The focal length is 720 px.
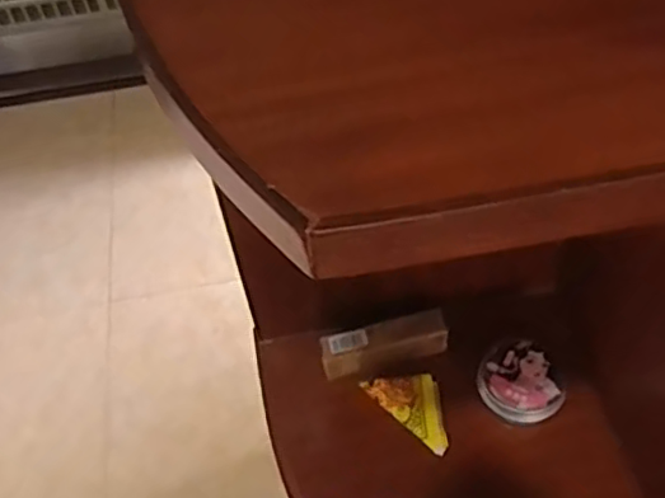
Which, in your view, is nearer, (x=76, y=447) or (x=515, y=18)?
(x=515, y=18)

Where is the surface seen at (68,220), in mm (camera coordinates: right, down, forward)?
(-684, -73, 1871)

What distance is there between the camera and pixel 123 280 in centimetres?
178.5

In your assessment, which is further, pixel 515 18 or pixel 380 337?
pixel 380 337

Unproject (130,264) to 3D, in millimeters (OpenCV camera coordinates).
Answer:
(-509, 41, 1821)

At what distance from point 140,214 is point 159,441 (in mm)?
604

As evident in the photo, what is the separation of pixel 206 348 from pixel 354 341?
3.670ft

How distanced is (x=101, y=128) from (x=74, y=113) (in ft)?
0.346

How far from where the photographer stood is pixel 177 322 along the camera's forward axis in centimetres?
171.9

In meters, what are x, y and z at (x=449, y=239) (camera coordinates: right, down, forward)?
(0.029, -0.002, 0.176)

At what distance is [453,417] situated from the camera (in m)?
0.587

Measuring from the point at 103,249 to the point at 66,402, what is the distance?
0.428 m

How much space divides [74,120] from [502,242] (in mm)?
2077

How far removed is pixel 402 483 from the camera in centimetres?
56.1

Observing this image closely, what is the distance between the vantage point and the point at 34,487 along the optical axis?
5.143 ft

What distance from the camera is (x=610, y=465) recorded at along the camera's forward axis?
553mm

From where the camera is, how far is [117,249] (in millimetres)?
1830

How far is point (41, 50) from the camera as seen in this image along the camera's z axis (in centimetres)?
226.9

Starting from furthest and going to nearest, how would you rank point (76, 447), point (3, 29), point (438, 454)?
point (3, 29)
point (76, 447)
point (438, 454)

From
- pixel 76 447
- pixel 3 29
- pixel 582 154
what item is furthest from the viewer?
pixel 3 29

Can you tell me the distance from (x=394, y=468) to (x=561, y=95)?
17.16 inches

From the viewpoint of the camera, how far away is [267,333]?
2.070ft

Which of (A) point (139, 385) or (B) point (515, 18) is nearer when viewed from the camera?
(B) point (515, 18)
